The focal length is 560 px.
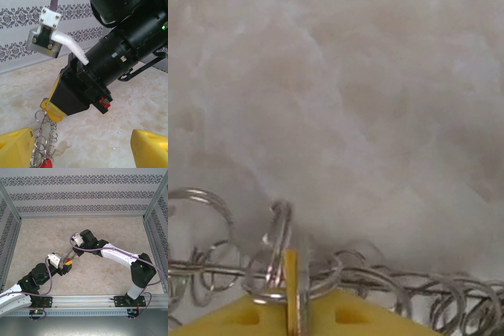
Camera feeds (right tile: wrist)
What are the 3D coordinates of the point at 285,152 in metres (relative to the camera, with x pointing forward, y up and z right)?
(0.269, 0.008, -0.024)

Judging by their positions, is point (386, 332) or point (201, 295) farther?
point (201, 295)

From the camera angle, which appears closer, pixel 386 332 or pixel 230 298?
pixel 386 332

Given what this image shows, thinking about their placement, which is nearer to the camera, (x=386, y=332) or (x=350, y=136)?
(x=386, y=332)

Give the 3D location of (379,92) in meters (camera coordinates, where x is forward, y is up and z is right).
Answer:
(0.272, 0.037, 0.020)

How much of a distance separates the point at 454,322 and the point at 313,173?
0.09m

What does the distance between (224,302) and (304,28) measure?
0.14 m

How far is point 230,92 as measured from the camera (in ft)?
0.92

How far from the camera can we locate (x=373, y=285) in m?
0.25

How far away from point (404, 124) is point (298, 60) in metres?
0.06

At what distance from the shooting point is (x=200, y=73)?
0.28 m

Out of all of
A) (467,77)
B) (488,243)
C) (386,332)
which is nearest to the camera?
(386,332)

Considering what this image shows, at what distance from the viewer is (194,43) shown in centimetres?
29.0

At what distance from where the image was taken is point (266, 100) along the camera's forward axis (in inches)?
10.90

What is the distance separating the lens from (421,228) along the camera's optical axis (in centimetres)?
25.4

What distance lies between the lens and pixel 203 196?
26.7 centimetres

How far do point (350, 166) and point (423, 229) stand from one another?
4.3 cm

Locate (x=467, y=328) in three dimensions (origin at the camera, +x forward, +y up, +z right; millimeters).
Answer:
(243, -65, 54)

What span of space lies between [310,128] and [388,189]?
0.156ft

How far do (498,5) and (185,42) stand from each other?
0.16m

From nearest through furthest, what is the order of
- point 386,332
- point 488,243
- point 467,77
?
point 386,332 → point 488,243 → point 467,77

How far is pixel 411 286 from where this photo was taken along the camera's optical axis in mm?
247

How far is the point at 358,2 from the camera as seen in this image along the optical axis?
0.29 metres
